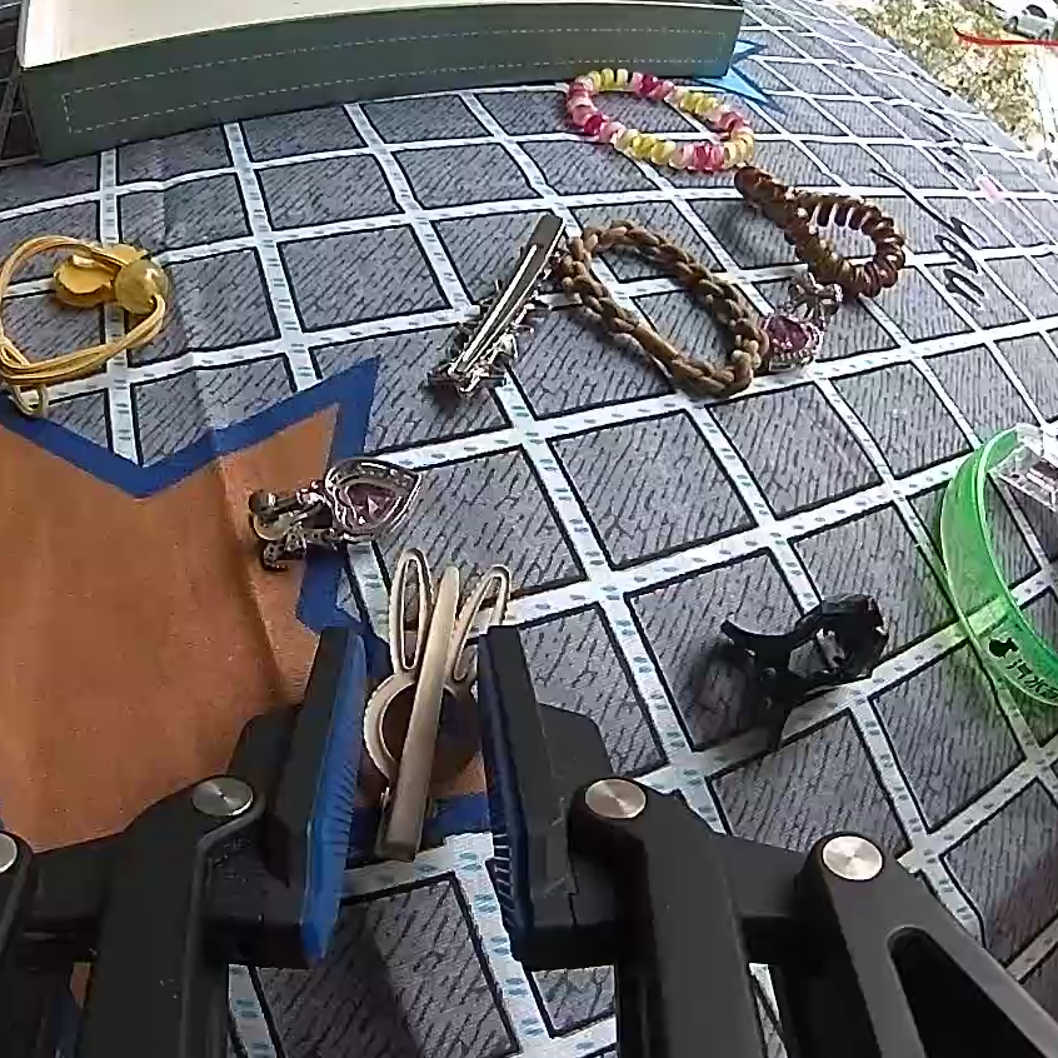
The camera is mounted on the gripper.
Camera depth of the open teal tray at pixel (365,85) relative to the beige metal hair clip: farther.
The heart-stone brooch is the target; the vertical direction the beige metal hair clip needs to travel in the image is up.
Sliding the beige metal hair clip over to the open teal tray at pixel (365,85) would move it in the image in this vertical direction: up.
